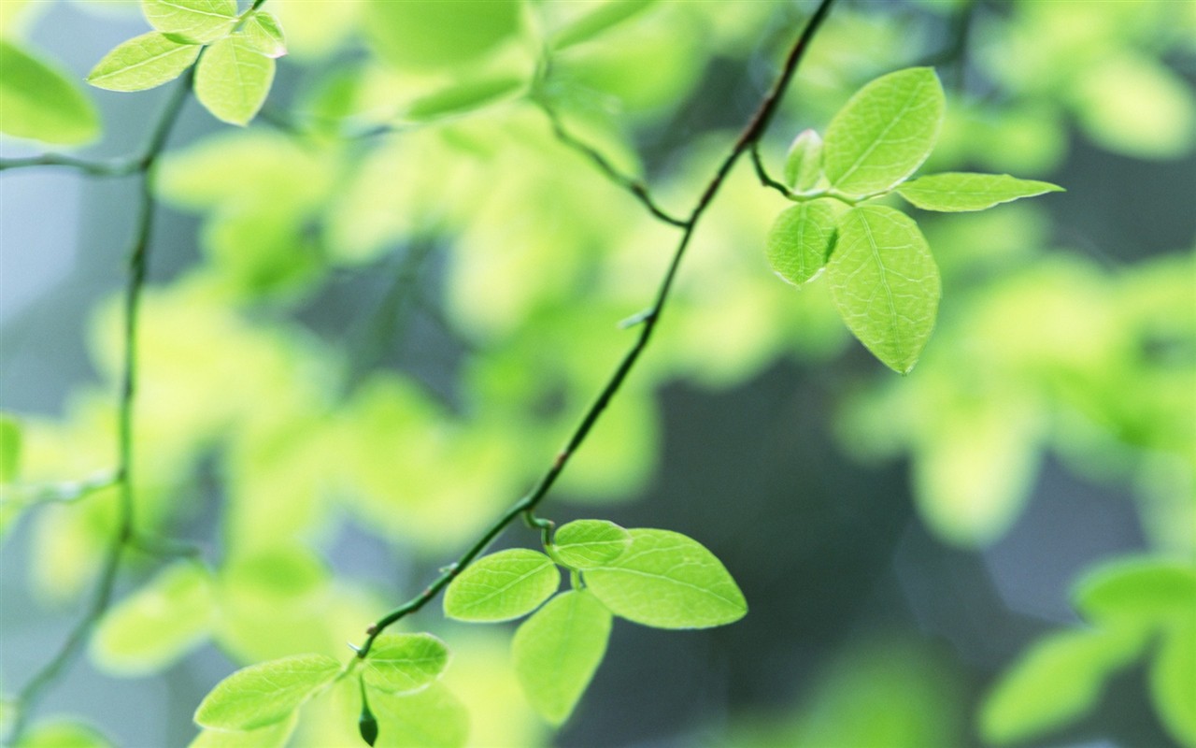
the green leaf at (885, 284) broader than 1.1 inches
no
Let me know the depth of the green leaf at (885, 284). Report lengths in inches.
7.4 inches
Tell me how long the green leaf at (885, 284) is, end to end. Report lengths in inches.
1.0 inches
